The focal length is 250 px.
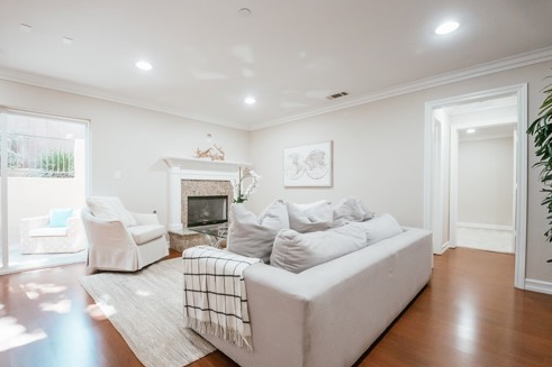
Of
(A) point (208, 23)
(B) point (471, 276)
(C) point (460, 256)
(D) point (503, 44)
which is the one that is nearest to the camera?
(A) point (208, 23)

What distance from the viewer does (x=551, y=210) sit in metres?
2.54

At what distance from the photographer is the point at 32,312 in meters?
1.96

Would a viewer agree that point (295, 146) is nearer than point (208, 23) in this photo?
No

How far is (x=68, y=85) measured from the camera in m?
3.24

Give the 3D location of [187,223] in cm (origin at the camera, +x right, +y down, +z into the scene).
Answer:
(-169, 76, 454)

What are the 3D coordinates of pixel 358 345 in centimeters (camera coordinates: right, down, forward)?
(48, 99, 156)

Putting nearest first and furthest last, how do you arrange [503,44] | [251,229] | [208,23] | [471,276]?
1. [251,229]
2. [208,23]
3. [503,44]
4. [471,276]

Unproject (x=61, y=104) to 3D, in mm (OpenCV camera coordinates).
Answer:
(-2949, -1071, 3219)

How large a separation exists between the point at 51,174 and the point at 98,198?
3.16ft

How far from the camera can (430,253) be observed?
9.49 ft

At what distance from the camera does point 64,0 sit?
180cm

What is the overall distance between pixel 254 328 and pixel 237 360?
1.10 feet

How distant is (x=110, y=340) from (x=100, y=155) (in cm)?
282

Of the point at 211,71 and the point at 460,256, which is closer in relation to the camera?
the point at 211,71

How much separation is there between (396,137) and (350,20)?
204cm

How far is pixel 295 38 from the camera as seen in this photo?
246 centimetres

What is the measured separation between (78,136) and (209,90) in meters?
2.10

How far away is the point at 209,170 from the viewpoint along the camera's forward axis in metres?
4.92

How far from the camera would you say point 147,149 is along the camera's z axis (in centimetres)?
407

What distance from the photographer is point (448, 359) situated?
1.68 meters

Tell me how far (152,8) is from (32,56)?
1775 millimetres

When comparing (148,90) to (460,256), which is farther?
(460,256)
